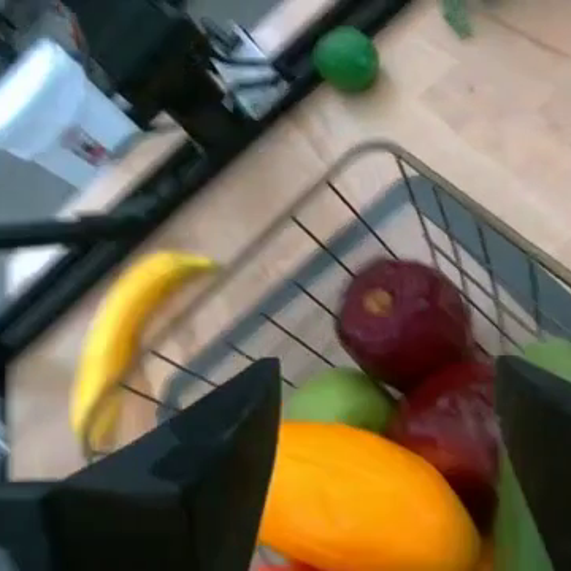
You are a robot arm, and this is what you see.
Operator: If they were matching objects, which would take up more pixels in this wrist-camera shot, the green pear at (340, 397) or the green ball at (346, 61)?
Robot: The green pear
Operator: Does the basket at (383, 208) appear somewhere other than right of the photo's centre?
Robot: No
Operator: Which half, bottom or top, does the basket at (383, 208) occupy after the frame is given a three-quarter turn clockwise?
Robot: Top
